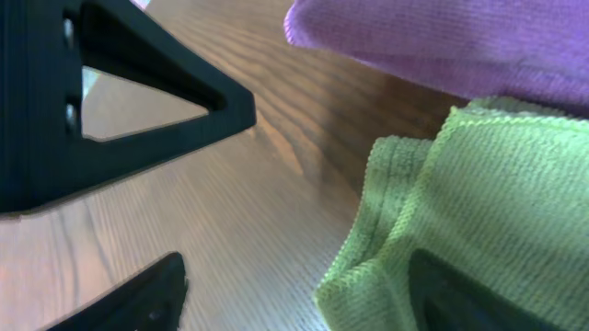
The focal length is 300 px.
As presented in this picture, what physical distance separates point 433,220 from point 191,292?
0.171 m

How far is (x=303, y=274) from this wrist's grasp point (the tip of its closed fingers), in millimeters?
75

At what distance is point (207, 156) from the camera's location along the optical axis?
25.3 cm

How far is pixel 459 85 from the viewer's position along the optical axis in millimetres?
141

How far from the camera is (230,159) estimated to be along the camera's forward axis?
0.235 metres

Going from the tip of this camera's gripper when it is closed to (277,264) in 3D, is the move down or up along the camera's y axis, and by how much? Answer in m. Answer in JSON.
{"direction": "down", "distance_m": 0.024}

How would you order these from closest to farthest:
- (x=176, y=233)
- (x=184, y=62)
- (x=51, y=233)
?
(x=184, y=62), (x=176, y=233), (x=51, y=233)

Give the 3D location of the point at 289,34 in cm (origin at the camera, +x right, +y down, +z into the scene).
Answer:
(-0.1, -7.0, 16.2)

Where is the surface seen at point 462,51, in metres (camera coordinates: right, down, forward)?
(0.067, -0.044, 0.116)

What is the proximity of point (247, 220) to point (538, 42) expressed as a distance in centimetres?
17.2

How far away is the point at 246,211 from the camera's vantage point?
206mm

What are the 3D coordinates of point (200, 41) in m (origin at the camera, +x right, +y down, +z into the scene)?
(-0.106, -0.142, 0.344)

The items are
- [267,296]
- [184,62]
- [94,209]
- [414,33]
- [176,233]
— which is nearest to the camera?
[184,62]

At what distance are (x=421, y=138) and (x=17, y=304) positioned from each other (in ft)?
1.604

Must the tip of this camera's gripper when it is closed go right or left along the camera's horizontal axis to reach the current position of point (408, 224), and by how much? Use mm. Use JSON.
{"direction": "right", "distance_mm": 44}

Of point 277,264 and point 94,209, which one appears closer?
point 277,264

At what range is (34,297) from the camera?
0.343 m

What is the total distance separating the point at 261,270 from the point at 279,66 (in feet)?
0.517

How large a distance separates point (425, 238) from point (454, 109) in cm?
4.7

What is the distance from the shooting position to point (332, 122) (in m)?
0.192

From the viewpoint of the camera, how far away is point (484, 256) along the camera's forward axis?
0.096m

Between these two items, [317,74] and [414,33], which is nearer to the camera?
[414,33]

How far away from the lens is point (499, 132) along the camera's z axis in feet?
0.299

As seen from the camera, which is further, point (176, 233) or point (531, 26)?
point (176, 233)

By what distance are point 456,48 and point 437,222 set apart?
0.223 ft

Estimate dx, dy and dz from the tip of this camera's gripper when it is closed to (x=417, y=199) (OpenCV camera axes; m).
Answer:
(0.046, -0.022, 0.015)

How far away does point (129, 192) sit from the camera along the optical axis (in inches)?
12.08
